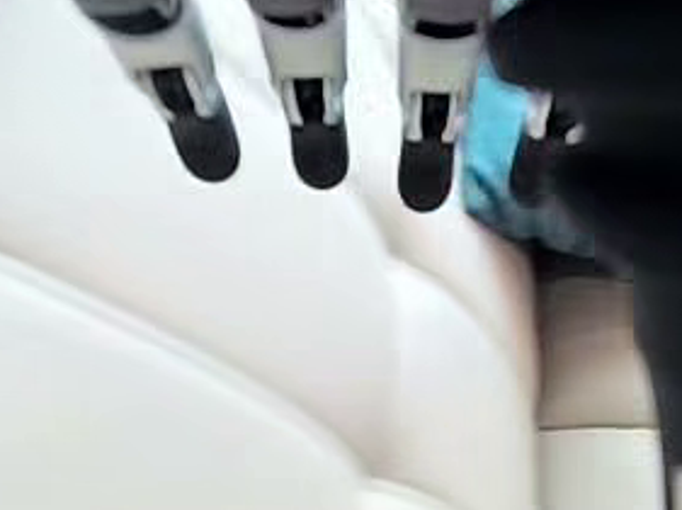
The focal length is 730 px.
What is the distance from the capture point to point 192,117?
0.17 m

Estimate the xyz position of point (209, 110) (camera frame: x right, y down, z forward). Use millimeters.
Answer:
(-28, -31, 172)

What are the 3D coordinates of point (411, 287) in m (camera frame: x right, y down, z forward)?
(0.057, 0.027, 0.579)

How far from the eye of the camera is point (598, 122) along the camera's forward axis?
60 millimetres

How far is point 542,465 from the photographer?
0.66m

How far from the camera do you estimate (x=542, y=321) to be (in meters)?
0.76

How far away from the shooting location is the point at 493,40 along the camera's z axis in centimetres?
6.6

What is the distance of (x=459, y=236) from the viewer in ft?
2.19

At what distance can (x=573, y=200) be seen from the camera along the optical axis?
0.210 ft

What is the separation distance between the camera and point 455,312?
0.61m

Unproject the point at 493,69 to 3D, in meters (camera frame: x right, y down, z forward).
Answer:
(0.014, -0.017, 0.068)

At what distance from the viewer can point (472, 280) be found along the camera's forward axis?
0.66m
